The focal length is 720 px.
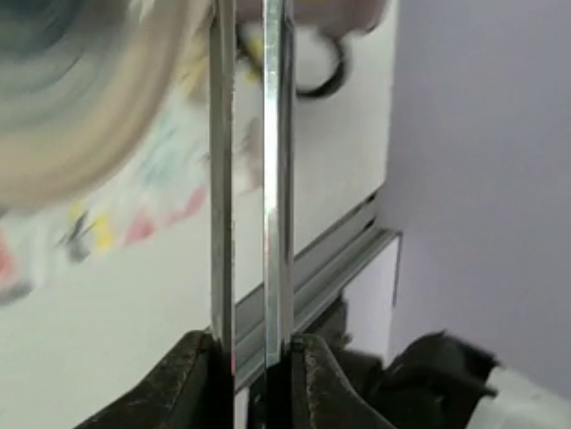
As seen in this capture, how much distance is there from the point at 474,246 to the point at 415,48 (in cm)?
22.9

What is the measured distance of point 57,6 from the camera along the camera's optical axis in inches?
10.62

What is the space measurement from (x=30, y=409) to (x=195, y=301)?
0.454 feet

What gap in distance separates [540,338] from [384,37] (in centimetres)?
38.9

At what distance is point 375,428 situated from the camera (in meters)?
0.09

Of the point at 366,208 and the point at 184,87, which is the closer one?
the point at 184,87

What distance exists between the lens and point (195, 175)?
39.8cm

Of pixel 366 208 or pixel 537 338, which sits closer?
pixel 366 208

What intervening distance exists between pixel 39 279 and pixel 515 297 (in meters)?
0.64

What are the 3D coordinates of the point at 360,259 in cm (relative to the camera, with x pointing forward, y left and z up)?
(72.5, -7.5, -4.6)

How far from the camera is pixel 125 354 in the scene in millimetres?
358

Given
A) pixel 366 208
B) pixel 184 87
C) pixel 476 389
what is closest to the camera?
pixel 184 87

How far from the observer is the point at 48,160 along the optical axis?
10.78 inches

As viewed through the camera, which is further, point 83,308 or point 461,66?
point 461,66

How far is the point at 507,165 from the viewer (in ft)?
2.57

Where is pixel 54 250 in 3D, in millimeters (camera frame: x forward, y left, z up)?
(295, 95, -15)

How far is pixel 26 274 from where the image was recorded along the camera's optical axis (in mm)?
282

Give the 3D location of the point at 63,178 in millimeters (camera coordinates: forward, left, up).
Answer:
(279, 86, 13)

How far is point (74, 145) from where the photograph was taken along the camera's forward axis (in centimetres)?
28.7

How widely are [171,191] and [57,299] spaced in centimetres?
9.7

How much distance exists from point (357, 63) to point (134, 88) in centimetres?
33.2

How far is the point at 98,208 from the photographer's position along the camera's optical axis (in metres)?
0.32

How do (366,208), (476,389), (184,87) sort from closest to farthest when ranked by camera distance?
(184,87) → (476,389) → (366,208)
